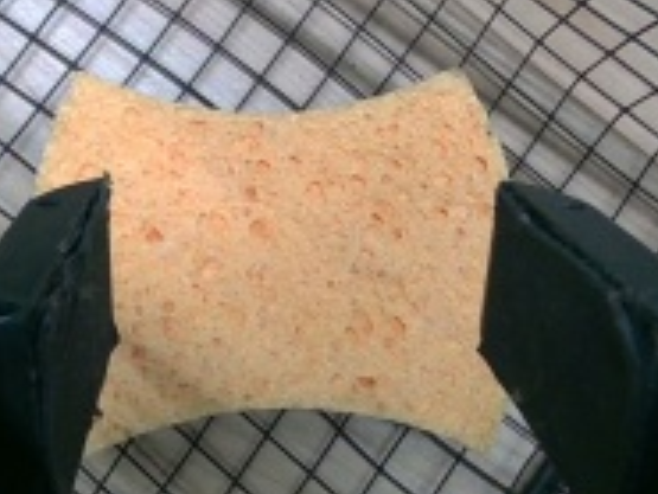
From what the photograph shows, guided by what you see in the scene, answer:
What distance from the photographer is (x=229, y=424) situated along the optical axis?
0.18m

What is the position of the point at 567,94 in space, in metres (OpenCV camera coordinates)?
(0.057, -0.037, 0.194)

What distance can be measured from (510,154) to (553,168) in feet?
0.04

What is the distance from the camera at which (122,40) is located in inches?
7.27

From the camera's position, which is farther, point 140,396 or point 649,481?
point 140,396

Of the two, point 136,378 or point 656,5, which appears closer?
point 136,378

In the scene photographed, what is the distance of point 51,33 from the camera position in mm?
183

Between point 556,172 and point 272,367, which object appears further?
point 556,172

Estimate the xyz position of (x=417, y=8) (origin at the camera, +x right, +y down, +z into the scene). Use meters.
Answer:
(0.022, -0.059, 0.190)

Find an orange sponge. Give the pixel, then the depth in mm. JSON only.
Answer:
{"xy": [289, 250], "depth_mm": 156}

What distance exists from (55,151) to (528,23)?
120 millimetres

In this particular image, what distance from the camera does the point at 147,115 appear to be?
0.16 m

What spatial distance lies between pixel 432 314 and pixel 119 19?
10.4cm

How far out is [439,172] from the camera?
0.528 feet

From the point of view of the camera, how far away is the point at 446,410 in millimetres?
157

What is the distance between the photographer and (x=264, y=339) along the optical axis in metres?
0.15

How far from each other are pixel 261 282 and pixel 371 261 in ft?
0.07

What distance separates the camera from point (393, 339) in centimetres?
15.7
